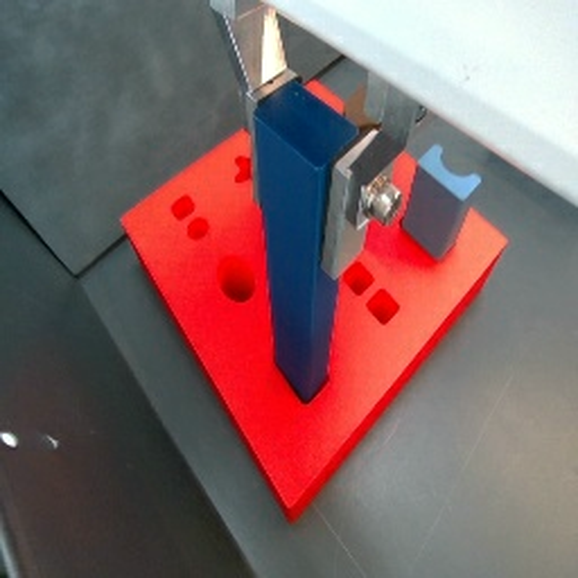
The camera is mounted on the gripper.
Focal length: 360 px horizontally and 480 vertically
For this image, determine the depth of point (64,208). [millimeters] 340 millimeters
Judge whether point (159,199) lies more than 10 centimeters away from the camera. yes
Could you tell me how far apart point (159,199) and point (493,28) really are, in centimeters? 29.5 centimeters
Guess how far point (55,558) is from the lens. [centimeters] 12.5 centimeters
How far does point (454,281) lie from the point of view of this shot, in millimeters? 267 millimeters
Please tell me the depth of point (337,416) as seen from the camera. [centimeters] 22.6 centimeters
